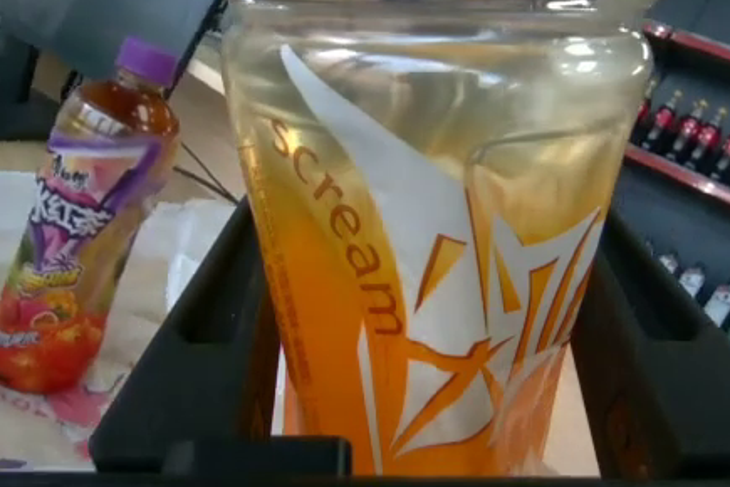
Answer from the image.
How far back from the lens is the purple-capped bottle? Give it in centimetres. Answer in a sentence. Answer: That's 31.6 centimeters.
Can u tell how long the purple-capped bottle is
Give it in centimetres. Tell me briefly. Answer: Estimated 22.1 centimeters.
